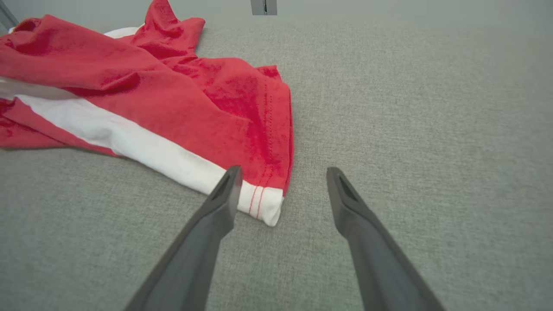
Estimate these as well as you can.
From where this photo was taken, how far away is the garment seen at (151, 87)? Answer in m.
0.171m.
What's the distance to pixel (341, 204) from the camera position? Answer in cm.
8.2cm.
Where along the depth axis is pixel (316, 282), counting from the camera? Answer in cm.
10.8cm.
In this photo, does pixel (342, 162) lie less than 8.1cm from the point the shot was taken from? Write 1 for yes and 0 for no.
0
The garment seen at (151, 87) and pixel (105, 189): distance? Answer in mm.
86mm.
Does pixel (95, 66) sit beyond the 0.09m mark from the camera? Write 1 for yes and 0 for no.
1
